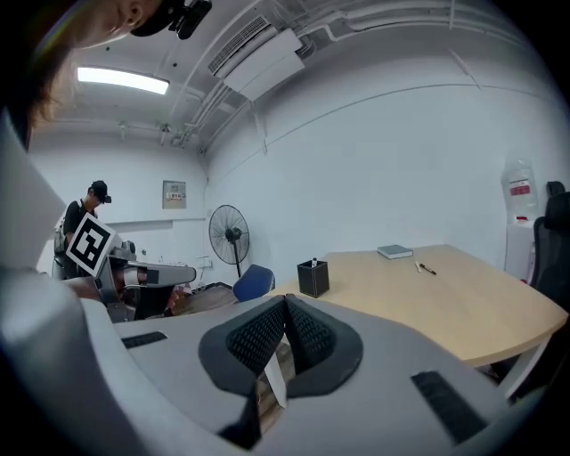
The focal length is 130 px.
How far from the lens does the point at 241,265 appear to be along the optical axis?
1.949 m

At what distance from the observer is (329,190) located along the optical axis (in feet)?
3.713

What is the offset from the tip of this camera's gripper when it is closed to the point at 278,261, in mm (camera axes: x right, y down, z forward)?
(-87, 333, 1426)

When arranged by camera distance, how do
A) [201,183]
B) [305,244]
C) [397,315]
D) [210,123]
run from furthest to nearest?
[201,183] > [210,123] > [305,244] > [397,315]

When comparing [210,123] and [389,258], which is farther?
[210,123]

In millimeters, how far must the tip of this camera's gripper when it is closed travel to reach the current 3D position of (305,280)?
402

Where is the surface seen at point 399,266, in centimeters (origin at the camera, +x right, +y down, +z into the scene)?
(56.9, 19.4, 54.8)

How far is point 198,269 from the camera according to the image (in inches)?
88.53

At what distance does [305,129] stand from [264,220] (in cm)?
110.0

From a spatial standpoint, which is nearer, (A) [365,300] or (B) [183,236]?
(A) [365,300]

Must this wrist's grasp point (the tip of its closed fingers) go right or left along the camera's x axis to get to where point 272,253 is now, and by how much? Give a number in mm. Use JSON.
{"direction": "left", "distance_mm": 164}

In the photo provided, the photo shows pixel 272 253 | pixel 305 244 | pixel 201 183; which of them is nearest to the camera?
pixel 305 244

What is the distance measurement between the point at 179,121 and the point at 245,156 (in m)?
1.431

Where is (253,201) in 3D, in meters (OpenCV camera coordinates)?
(-0.427, -0.343, 1.693)

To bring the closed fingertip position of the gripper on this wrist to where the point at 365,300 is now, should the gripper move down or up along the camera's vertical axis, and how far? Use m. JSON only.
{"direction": "down", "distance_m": 0.183}

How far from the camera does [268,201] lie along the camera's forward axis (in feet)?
5.055

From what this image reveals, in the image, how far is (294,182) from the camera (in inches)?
52.10

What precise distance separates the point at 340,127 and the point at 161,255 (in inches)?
120.39

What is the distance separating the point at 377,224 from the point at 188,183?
9.851ft

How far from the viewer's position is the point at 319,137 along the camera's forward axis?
1.124 metres

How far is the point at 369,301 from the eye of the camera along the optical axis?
14.18 inches

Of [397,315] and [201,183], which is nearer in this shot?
[397,315]

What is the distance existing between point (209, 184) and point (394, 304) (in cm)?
299.7

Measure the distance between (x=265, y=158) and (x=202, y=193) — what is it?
169.1 centimetres

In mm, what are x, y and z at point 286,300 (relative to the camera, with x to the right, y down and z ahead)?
(0, 57, 99)

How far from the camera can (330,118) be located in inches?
40.68

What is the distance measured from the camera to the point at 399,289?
37.4 cm
